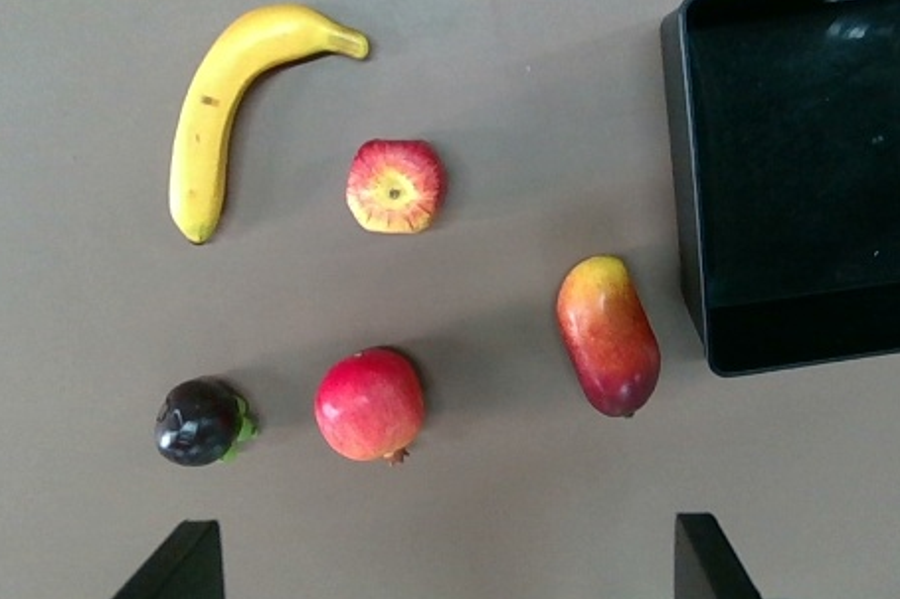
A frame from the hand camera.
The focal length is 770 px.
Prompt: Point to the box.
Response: (685,196)

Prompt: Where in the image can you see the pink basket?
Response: No pink basket in view, so I can't say.

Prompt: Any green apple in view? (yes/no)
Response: no

